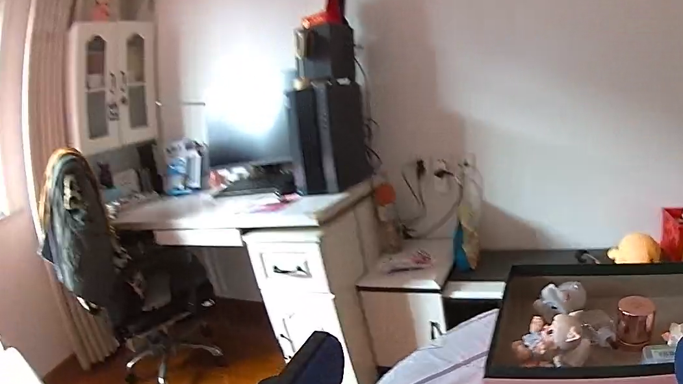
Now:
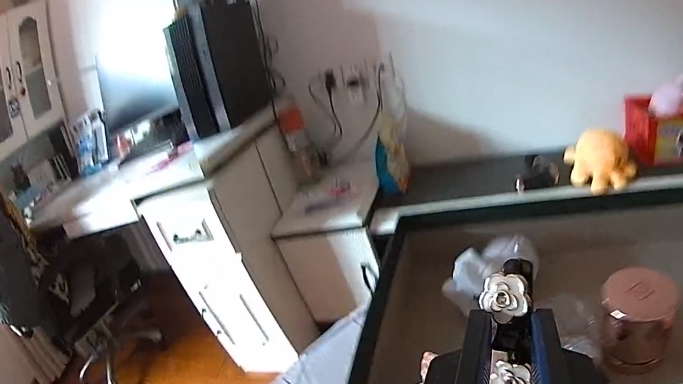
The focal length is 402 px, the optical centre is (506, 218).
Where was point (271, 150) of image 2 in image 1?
[365, 216]
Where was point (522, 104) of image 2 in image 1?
[577, 208]
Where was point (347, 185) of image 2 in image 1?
[428, 256]
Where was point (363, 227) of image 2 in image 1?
[439, 291]
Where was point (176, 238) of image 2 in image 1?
[275, 269]
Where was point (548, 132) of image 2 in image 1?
[596, 234]
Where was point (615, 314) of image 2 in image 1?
[621, 316]
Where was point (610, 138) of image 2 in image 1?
[647, 240]
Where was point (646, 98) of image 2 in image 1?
[679, 209]
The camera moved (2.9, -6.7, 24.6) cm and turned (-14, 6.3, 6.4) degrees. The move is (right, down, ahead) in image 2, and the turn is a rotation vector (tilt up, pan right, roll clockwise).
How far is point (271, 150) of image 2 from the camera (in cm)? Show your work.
Match in image 1: (365, 216)
Lens distortion: too large to triangulate
Estimated depth ≈ 101.6 cm
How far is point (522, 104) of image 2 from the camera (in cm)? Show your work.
Match in image 1: (577, 208)
Lens distortion: small
With the camera's turn undone = (577, 208) rotated by (14, -6.3, -6.4) degrees = (527, 102)
Shift in x = 527 − 522 = 5 px, too small to triangulate
Estimated depth ≈ 123.2 cm
